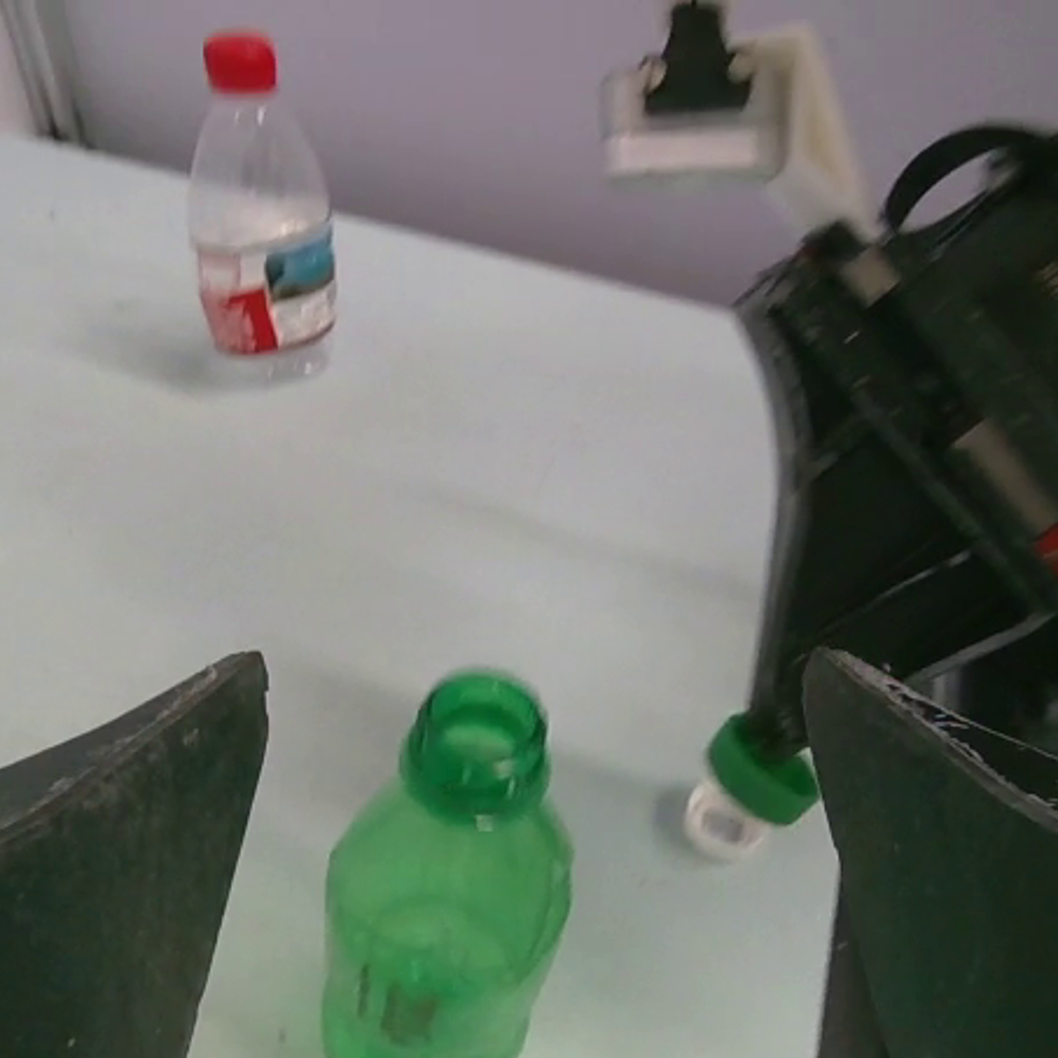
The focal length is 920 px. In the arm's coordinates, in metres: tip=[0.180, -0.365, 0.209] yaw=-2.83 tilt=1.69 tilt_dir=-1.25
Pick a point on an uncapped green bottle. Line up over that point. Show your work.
Uncapped green bottle: at (447, 933)
Spot straight below the gripper: (508, 903)
Gap right in the picture ≈ -0.014 m
Gap up in the picture ≈ -0.006 m
Picture right, in the arm's axes = (cos(yaw), sin(yaw)) = (cos(-2.83), sin(-2.83)) = (-0.952, -0.307)
Picture up, in the arm's axes = (-sin(yaw), cos(yaw)) = (0.307, -0.952)
Move = gap right × picture right + gap up × picture up = -0.014 × (-0.952, -0.307) + (-0.006) × (0.307, -0.952) = (0.011, 0.010) m
Goal = tip + move = (0.180, -0.365) + (0.011, 0.010) = (0.191, -0.355) m
Length of the move = √(0.011² + 0.010²) = 0.015 m
Lined up already (within 0.02 m)? 0.015 < 0.02, so yes
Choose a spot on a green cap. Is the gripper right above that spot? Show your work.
Green cap: at (762, 767)
Spot straight below the gripper: (508, 903)
Gap right in the picture ≈ 0.062 m
Gap up in the picture ≈ 0.037 m
Picture right, in the arm's axes = (cos(yaw), sin(yaw)) = (cos(-2.83), sin(-2.83)) = (-0.952, -0.307)
Picture up, in the arm's axes = (-sin(yaw), cos(yaw)) = (0.307, -0.952)
Move = gap right × picture right + gap up × picture up = 0.062 × (-0.952, -0.307) + 0.037 × (0.307, -0.952) = (-0.048, -0.054) m
Goal = tip + move = (0.180, -0.365) + (-0.048, -0.054) = (0.132, -0.419) m
Length of the move = √((-0.048)² + (-0.054)²) = 0.072 m
Lined up (within 0.02 m)? 0.072 ≥ 0.02, so no
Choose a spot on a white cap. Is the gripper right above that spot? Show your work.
White cap: at (718, 820)
Spot straight below the gripper: (508, 903)
Gap right in the picture ≈ 0.084 m
Gap up in the picture ≈ 0.091 m
Picture right, in the arm's axes = (cos(yaw), sin(yaw)) = (cos(-2.83), sin(-2.83)) = (-0.952, -0.307)
Picture up, in the arm's axes = (-sin(yaw), cos(yaw)) = (0.307, -0.952)
Move = gap right × picture right + gap up × picture up = 0.084 × (-0.952, -0.307) + 0.091 × (0.307, -0.952) = (-0.052, -0.112) m
Goal = tip + move = (0.180, -0.365) + (-0.052, -0.112) = (0.128, -0.477) m
Length of the move = √((-0.052)² + (-0.112)²) = 0.123 m
Lined up (within 0.02 m)? 0.123 ≥ 0.02, so no
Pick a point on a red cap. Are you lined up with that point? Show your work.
Red cap: at (239, 59)
Spot straight below the gripper: (508, 903)
Gap right in the picture ≈ -0.136 m
Gap up in the picture ≈ 0.356 m
Picture right, in the arm's axes = (cos(yaw), sin(yaw)) = (cos(-2.83), sin(-2.83)) = (-0.952, -0.307)
Picture up, in the arm's axes = (-sin(yaw), cos(yaw)) = (0.307, -0.952)
Move = gap right × picture right + gap up × picture up = -0.136 × (-0.952, -0.307) + 0.356 × (0.307, -0.952) = (0.239, -0.297) m
Goal = tip + move = (0.180, -0.365) + (0.239, -0.297) = (0.419, -0.662) m
Length of the move = √(0.239² + (-0.297)²) = 0.381 m
Lined up (within 0.02 m)? 0.381 ≥ 0.02, so no
